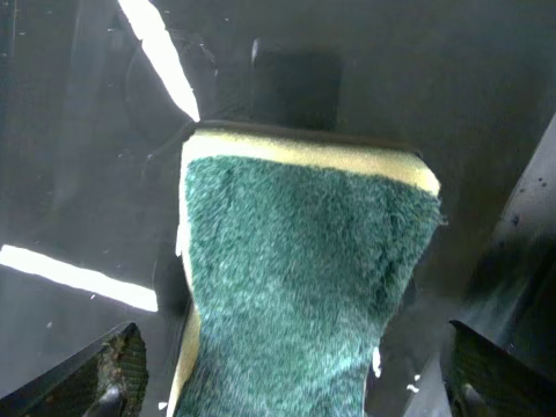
**Question:** Give me the range from the camera to pixel <505, 65>. I need it in millimeters. No need to be exact. Number only.
**Answer:** 90

**Question:** Nearer to camera: pixel <456, 284>, or pixel <399, 275>?
**Answer:** pixel <399, 275>

**Question:** distance camera pixel <414, 118>
I need it in millimeters. No need to be exact. Number only.
**Answer:** 94

**Question:** is pixel <166, 264> further away than 170 millimeters from cam
**Answer:** No

**Question:** What is the depth value of pixel <481, 269> in millimeters? No need to be exact. Number only.
**Answer:** 107

**Question:** Report the point-to-point distance between pixel <456, 284> and pixel <414, 118>. I need it in millimeters. No need to be exact. Number only.
**Answer:** 51

**Question:** does pixel <469, 222> sit further than 180 millimeters away from the lens
**Answer:** No

